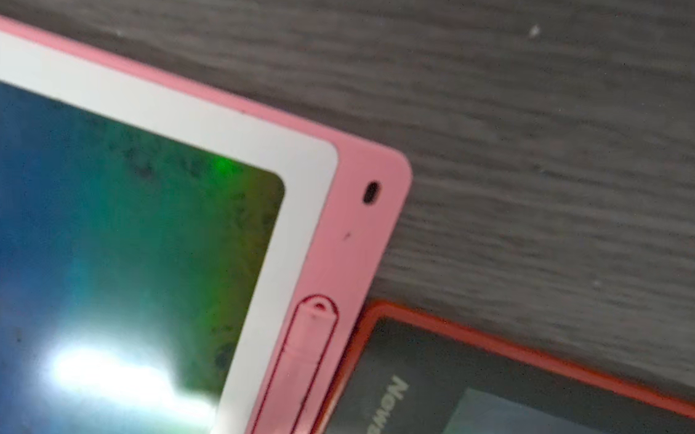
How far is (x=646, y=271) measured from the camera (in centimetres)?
10.7

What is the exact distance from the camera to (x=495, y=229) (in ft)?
0.329

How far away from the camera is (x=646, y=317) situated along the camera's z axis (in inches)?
4.29

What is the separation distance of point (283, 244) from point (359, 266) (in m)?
0.017

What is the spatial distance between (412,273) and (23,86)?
0.302 feet

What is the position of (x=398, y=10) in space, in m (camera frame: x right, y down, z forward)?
(0.008, -0.036, 0.088)

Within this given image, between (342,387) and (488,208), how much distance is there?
49 millimetres

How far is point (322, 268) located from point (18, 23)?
0.080 meters

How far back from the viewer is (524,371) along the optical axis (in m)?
0.105

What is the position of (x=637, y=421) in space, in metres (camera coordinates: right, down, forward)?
(0.065, 0.045, 0.112)

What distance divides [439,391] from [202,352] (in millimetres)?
57

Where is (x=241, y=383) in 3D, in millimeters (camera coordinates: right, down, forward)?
(-26, 38, 94)

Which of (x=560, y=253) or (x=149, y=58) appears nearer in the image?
(x=149, y=58)

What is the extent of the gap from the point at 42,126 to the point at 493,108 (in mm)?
93

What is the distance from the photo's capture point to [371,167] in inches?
3.53

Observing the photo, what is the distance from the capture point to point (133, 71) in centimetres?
7.9

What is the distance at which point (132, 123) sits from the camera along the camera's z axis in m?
0.080

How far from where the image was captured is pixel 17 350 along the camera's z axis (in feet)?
0.274

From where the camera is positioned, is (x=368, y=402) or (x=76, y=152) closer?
(x=76, y=152)

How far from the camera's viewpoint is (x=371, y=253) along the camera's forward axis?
0.094 metres
